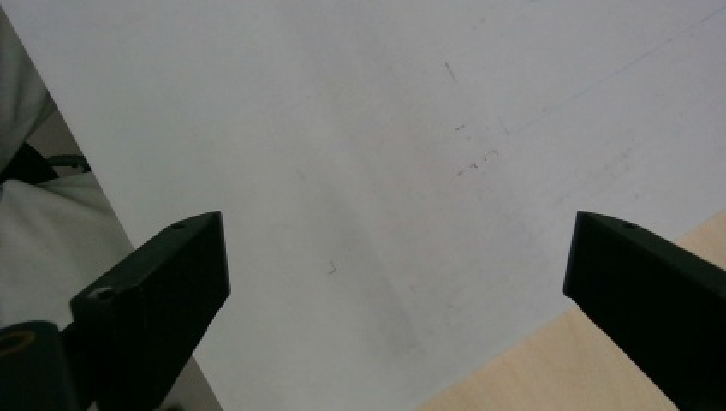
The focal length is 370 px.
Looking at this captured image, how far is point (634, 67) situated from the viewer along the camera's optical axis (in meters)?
0.269

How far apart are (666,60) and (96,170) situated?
403 millimetres

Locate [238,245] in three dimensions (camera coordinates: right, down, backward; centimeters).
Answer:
(-7.9, 2.6, -23.8)

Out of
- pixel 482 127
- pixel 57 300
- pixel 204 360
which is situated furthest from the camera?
pixel 57 300

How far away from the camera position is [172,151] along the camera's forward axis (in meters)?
0.239

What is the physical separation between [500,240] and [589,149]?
9.3 centimetres

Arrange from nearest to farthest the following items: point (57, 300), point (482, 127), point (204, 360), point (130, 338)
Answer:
1. point (130, 338)
2. point (204, 360)
3. point (482, 127)
4. point (57, 300)

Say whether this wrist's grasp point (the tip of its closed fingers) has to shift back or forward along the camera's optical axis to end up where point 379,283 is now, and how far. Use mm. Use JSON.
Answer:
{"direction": "forward", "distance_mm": 130}

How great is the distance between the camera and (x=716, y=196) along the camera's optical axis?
266 millimetres

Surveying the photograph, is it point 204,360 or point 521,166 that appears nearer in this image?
point 204,360

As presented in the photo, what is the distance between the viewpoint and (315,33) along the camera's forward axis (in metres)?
0.252

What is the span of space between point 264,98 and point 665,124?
0.935ft

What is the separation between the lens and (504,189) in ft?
0.834

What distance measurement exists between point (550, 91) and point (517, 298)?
14.7cm

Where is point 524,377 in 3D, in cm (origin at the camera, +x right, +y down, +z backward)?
(11.3, 12.0, -25.8)

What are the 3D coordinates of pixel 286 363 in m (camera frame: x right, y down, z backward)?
(-0.048, 0.100, -0.234)

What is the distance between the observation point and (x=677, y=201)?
26.3 centimetres

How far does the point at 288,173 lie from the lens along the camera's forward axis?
0.244 meters

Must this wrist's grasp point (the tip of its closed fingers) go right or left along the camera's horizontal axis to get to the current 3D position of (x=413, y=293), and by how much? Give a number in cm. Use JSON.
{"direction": "right", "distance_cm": 2.5}

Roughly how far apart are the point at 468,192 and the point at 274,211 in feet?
0.425

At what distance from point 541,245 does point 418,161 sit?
0.102 m

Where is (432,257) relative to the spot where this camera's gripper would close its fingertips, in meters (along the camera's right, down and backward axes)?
(0.037, 0.028, -0.134)

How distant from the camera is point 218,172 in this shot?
241 mm

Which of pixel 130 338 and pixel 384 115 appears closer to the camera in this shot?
pixel 130 338

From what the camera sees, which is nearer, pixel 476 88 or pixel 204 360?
pixel 204 360

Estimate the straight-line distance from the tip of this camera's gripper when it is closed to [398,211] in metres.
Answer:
0.136

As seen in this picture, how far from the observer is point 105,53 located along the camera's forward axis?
241 millimetres
